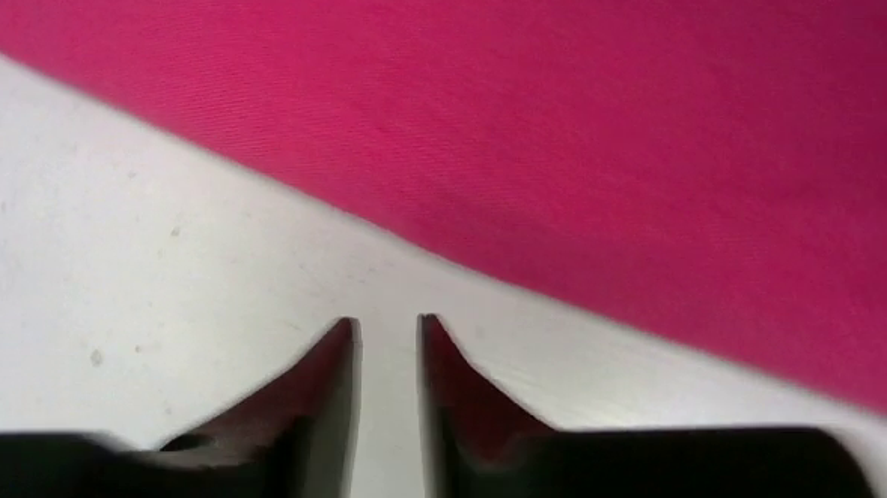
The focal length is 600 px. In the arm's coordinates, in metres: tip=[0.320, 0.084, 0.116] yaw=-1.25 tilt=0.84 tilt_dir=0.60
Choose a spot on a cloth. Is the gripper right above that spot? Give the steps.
Cloth: pixel (609, 95)
Spot straight below the gripper: (466, 280)
Gap right in the image ≈ 0.054 m
Gap up in the image ≈ 0.067 m
Image right, in the arm's axes = (cos(yaw), sin(yaw)) = (cos(-1.25), sin(-1.25)) = (0.315, -0.949)
Image up, in the arm's axes = (-sin(yaw), cos(yaw)) = (0.949, 0.315)
Move = gap right × image right + gap up × image up = 0.054 × (0.315, -0.949) + 0.067 × (0.949, 0.315) = (0.081, -0.030) m
Goal = tip + move = (0.320, 0.084) + (0.081, -0.030) = (0.401, 0.054) m
Length of the move = √(0.081² + (-0.030)²) = 0.086 m
Lined up (within 0.02 m)? 0.086 ≥ 0.02, so no
